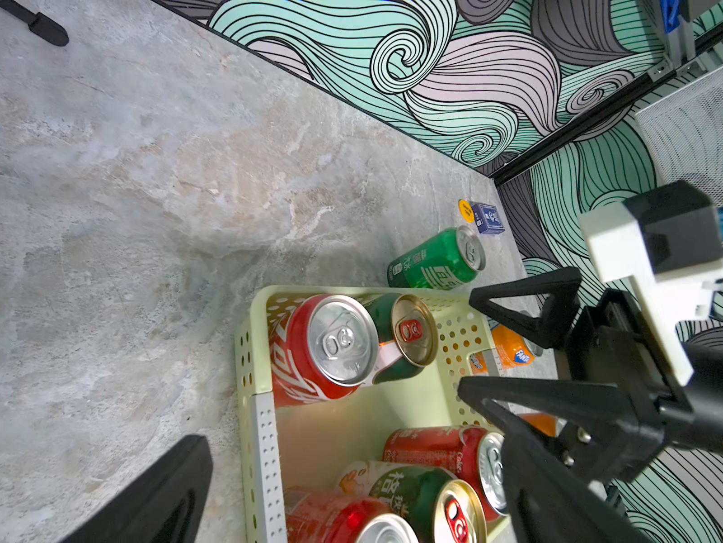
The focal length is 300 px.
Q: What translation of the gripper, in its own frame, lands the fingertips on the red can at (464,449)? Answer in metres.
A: 0.088 right, 0.136 down, 0.096 forward
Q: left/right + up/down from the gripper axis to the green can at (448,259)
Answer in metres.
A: 0.106 right, 0.049 down
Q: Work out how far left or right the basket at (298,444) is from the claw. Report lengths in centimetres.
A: 4.9 left
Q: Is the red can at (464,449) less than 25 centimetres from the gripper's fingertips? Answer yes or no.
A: Yes.
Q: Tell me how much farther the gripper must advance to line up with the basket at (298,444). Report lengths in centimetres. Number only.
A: 11.3
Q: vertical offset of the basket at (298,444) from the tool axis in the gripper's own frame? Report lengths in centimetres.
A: 15.3 down
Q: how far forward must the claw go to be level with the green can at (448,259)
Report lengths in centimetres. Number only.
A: 25.1
